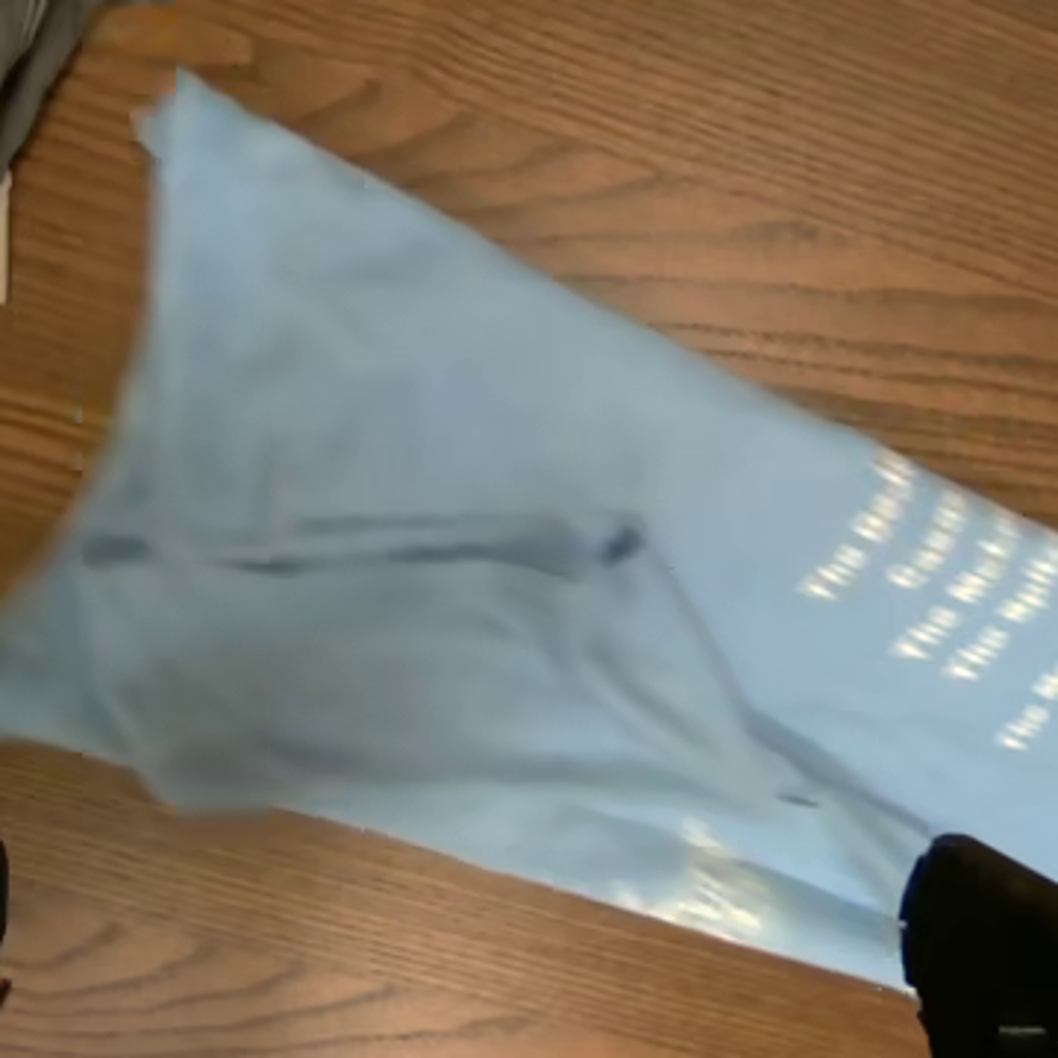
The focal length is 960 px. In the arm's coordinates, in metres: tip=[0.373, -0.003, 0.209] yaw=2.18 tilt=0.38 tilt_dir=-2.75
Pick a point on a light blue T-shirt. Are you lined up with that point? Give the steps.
Light blue T-shirt: pixel (489, 598)
Spot straight below the gripper: (402, 582)
Error right in the image: about 0.028 m
Error up in the image: about -0.006 m
Image right, in the arm's axes = (cos(yaw), sin(yaw)) = (cos(2.18), sin(2.18)) = (-0.572, 0.820)
Image up, in the arm's axes = (-sin(yaw), cos(yaw)) = (-0.820, -0.572)
Move = error right * image right + error up * image up = 0.028 * (-0.572, 0.820) + (-0.006) * (-0.820, -0.572) = (-0.011, 0.026) m
Goal = tip + move = (0.373, -0.003) + (-0.011, 0.026) = (0.362, 0.023) m
Distance to move = sqrt((-0.011)^2 + 0.026^2) = 0.028 m
Lined up (within 0.02 m)? 0.028 >= 0.02, so no
